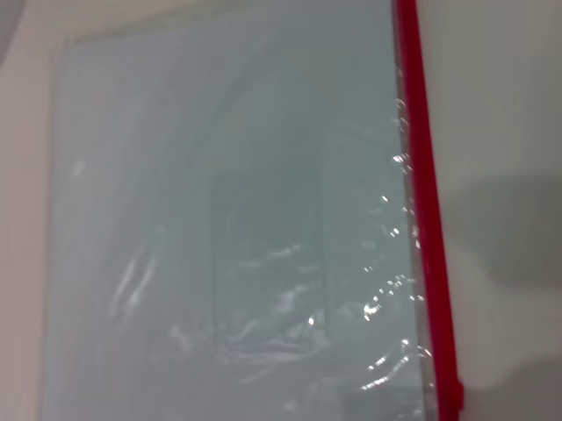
How much distance separates the camera from point (291, 372)? (in cm) Just the number.
25.9
How much distance separates the camera from point (157, 31)? (in cm) Just the number.
32.9
How much distance separates the camera from point (421, 98)? (in cm) Just the number.
25.9
How much distance separates the camera from point (116, 78)? (in cm) Just the number.
33.5
How much distance separates the camera from point (298, 102)? (in cm) Just the number.
28.5
